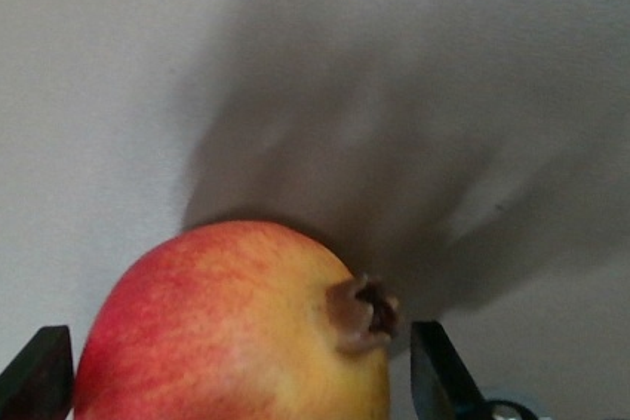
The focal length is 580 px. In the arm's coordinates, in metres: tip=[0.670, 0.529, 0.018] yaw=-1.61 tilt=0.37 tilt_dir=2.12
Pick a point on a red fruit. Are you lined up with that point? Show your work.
Red fruit: at (233, 364)
Going straight down, the gripper lands at: (263, 299)
Offset right in the image ≈ 0.013 m (as if seen from straight overhead; perspective puts the point's pixel left of the landing spot)
Offset up in the image ≈ 0.024 m (as if seen from straight overhead; perspective puts the point's pixel below the landing spot)
Image right, in the arm's axes = (cos(yaw), sin(yaw)) = (cos(-1.61), sin(-1.61)) = (-0.039, -0.999)
Image up, in the arm's axes = (-sin(yaw), cos(yaw)) = (0.999, -0.039)
Move = offset right × image right + offset up × image up = 0.013 × (-0.039, -0.999) + 0.024 × (0.999, -0.039) = (0.023, -0.014) m
New position = tip + move = (0.670, 0.529) + (0.023, -0.014) = (0.693, 0.515) m
Length of the move = √(0.023² + (-0.014)²) = 0.027 m
Lined up (within 0.02 m)? 0.027 ≥ 0.02, so no
